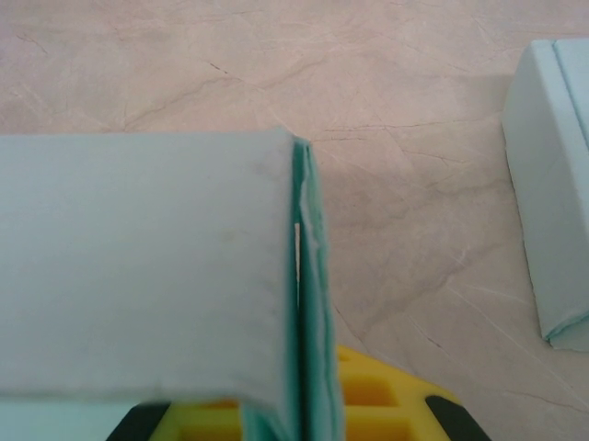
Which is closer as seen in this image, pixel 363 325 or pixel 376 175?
pixel 363 325

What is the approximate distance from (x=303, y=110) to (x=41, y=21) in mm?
262

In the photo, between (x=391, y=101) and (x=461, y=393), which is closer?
(x=461, y=393)

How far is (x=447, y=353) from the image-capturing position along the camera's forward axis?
0.400ft

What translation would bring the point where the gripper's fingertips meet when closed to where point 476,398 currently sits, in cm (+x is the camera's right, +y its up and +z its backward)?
(5.8, -2.1, -2.1)

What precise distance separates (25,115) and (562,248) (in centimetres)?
29.6

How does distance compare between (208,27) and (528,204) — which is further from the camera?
(208,27)

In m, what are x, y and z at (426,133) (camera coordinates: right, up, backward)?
(0.065, 0.042, -0.171)

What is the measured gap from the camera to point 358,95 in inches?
7.57

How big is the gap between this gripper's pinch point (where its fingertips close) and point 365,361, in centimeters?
2.3

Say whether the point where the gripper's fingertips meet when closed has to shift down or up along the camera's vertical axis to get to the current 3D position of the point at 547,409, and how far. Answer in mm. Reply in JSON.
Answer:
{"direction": "down", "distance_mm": 22}

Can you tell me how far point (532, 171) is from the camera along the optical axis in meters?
0.127

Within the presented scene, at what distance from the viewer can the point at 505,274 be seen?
0.433 ft

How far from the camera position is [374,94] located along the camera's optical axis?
0.191 meters

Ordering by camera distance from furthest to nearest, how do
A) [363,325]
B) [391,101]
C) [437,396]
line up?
[391,101], [363,325], [437,396]

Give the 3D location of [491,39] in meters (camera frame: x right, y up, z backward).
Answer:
(0.111, 0.100, -0.196)

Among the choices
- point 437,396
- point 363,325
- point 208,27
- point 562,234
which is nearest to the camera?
point 437,396

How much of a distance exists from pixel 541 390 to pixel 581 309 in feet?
0.113

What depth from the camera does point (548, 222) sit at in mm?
116

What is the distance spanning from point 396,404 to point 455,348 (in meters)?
0.074

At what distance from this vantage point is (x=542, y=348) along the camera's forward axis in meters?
0.118

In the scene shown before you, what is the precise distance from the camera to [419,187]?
15.7 centimetres

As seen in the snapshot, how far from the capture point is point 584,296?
0.093 meters

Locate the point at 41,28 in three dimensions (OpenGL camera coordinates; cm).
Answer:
(-20.3, 15.8, -29.3)

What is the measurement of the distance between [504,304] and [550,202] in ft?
0.126

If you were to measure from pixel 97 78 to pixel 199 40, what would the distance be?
0.074 meters

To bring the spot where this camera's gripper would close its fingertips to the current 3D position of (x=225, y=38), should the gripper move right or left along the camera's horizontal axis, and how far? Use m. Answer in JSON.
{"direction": "left", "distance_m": 0.045}
